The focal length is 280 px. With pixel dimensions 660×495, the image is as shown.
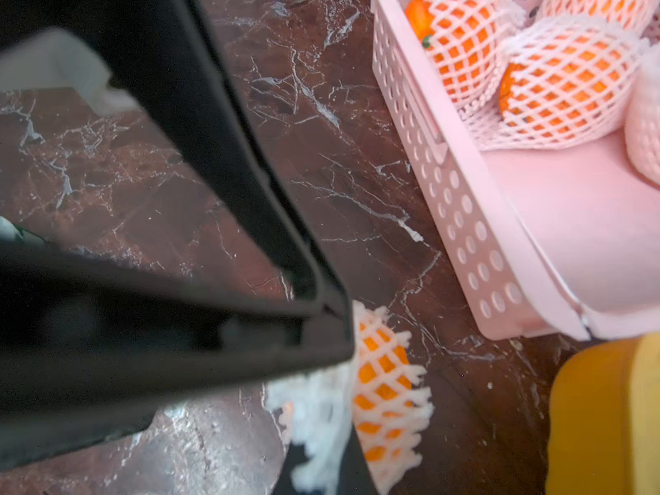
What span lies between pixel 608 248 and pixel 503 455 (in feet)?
0.460

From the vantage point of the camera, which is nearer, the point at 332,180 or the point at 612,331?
the point at 612,331

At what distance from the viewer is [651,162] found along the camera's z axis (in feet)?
0.589

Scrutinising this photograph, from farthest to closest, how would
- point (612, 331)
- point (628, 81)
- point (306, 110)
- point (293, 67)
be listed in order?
point (293, 67) → point (306, 110) → point (628, 81) → point (612, 331)

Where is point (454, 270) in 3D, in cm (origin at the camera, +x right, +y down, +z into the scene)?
(8.1, 1.4, 18.5)

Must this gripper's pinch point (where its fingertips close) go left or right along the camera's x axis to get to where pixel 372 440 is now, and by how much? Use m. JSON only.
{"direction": "right", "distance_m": 0.018}

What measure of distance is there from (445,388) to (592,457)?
60 millimetres

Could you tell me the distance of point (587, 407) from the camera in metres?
0.119

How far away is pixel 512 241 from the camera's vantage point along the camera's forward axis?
0.334 feet

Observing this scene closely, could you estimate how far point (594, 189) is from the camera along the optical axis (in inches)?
7.96

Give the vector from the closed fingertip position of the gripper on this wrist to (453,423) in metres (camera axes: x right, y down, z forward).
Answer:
(0.068, 0.038, 0.056)

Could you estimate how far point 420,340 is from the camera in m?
0.169

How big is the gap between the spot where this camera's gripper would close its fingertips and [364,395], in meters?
0.019

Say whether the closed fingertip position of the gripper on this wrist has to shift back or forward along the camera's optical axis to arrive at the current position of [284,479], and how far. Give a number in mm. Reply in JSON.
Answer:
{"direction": "back", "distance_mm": 35}

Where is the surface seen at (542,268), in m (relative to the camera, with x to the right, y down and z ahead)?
(0.072, 0.007, 0.097)

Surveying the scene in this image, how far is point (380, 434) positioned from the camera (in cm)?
10.9

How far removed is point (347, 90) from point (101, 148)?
0.748ft

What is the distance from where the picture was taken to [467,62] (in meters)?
0.180

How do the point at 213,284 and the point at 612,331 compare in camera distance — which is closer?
the point at 612,331

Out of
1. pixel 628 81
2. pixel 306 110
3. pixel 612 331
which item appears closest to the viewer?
pixel 612 331

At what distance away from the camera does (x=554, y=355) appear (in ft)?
0.535

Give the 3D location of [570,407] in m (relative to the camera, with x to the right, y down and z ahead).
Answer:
(0.110, 0.068, 0.131)

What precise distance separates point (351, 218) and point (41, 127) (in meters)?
0.309

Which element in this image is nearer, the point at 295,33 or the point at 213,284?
the point at 213,284

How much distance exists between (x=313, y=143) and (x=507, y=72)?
14.0 cm

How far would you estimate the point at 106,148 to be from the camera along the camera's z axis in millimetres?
241

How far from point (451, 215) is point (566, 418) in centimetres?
10.3
